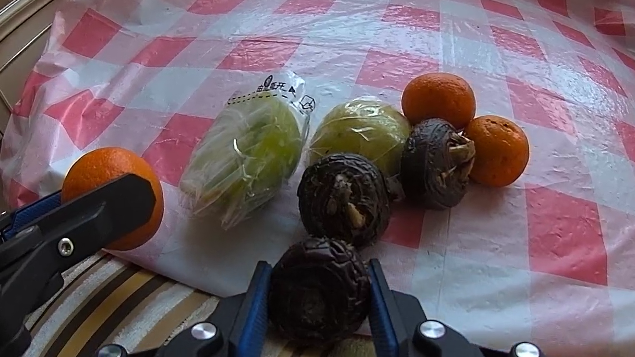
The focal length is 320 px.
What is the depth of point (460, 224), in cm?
14.4
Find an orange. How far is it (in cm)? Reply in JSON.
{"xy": [502, 146], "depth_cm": 13.4}
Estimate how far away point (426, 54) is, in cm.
23.4
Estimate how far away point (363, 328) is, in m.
0.114
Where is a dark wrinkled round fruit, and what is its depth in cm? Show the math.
Pixel: (319, 287)
Opposite edges: (268, 291), (369, 291)
Span in pixels = 369 - 268 = 101 px
Real span ≈ 3.4 cm
Distance from the camera = focal length * real span / span in pixels = 320 * 3.4 / 101 = 10.8 cm
